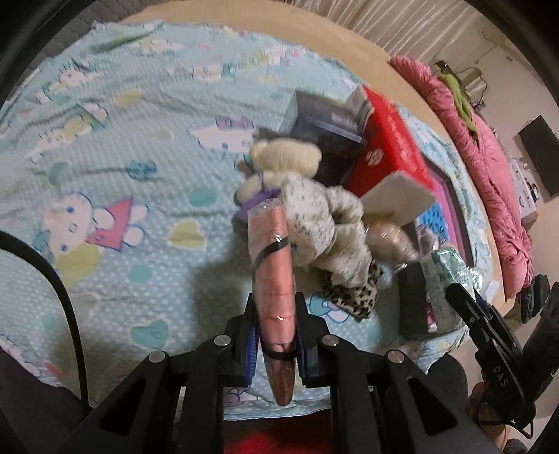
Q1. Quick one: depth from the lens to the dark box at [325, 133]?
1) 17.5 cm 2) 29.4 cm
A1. 1)

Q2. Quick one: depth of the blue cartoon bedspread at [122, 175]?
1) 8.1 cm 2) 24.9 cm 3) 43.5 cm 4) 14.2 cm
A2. 4)

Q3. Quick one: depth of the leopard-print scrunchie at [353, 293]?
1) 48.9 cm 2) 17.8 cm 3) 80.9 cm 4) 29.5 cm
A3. 2)

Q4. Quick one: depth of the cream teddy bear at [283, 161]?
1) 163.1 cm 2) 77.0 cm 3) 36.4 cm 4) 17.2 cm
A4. 4)

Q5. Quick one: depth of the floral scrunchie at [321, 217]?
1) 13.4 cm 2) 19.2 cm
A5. 1)

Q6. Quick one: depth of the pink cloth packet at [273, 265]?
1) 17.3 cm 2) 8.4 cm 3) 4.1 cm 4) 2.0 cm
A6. 2)

